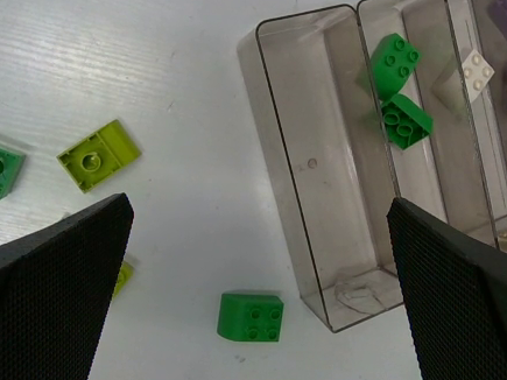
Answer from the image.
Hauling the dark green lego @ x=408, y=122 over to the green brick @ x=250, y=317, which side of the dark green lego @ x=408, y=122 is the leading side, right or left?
Left
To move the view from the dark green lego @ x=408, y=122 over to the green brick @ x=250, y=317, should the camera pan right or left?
Left
